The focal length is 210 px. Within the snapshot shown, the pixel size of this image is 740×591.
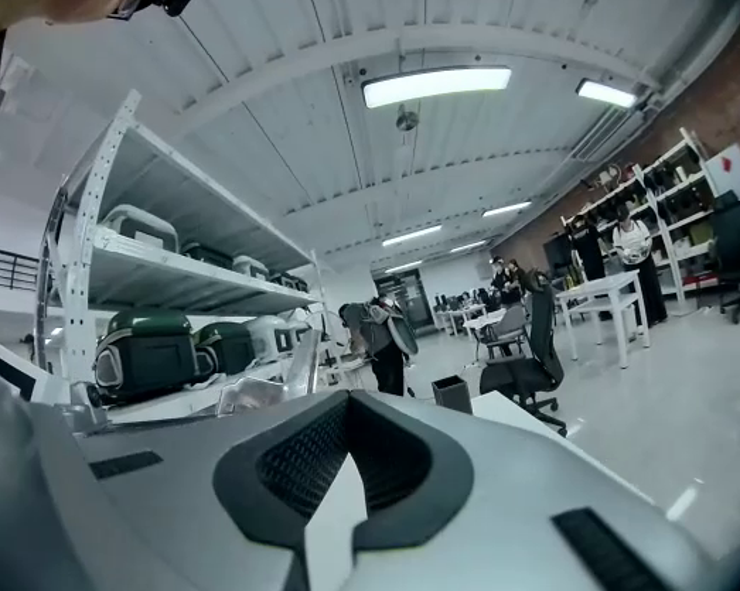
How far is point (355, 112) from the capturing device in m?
1.523

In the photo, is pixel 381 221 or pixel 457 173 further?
pixel 381 221

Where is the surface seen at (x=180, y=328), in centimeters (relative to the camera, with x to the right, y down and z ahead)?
(-62.7, 11.9, 55.7)

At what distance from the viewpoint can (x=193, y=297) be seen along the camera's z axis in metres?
0.872

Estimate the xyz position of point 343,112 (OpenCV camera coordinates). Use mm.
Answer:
(-208, -1593, 1491)

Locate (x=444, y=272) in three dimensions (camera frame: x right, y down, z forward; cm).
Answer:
(165.2, -50.2, 458.7)

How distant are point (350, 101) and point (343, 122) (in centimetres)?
22.5

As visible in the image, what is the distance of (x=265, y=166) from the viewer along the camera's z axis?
5.946 feet

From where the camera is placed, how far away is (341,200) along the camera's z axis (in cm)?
279.3

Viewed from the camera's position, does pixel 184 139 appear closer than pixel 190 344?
No

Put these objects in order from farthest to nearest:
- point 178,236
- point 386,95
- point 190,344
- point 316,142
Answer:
point 316,142, point 386,95, point 178,236, point 190,344

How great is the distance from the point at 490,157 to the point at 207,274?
143.26 inches

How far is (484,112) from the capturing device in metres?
1.749

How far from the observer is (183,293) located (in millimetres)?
774

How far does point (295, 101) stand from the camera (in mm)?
1247

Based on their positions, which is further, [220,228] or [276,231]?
[276,231]

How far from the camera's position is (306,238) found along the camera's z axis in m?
3.670

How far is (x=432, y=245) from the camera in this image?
4.586 metres

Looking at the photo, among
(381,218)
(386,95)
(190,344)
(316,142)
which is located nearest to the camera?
(190,344)

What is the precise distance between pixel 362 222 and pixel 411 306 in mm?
2048

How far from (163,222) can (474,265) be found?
505.5cm

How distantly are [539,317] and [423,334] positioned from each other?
344.7 cm

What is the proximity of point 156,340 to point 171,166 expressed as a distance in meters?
0.626
